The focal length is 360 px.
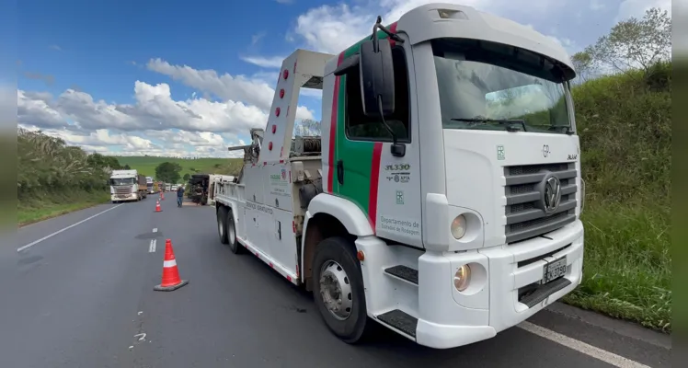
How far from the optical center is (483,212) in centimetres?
246

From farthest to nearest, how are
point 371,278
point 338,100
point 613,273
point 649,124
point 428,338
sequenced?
point 649,124 → point 613,273 → point 338,100 → point 371,278 → point 428,338

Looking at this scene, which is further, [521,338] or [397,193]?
[521,338]

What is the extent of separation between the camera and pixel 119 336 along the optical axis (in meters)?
3.70

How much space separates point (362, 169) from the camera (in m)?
3.08

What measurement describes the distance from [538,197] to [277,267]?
10.6 feet

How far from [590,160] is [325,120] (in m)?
6.56

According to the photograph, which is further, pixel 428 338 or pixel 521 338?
pixel 521 338

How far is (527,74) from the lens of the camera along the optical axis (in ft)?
10.0

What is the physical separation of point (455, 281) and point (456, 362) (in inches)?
38.2

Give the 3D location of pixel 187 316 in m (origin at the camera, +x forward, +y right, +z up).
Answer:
(4.20, -1.83, -1.54)

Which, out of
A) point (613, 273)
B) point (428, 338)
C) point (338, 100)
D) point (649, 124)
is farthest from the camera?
point (649, 124)

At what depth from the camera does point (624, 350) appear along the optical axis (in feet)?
9.57

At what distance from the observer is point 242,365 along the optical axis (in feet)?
10.00

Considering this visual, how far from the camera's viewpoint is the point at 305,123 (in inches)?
200

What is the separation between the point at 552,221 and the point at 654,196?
4258 millimetres

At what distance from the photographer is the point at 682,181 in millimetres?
1171

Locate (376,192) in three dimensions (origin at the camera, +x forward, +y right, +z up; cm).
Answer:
(293, 27, -7)

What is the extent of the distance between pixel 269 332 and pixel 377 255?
161 centimetres

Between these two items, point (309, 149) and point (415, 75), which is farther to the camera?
point (309, 149)

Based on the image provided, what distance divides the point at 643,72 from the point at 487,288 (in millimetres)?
9092

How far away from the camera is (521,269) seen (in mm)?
2586

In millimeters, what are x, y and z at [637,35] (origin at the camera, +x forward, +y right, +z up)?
(8492, 6928, 3502)
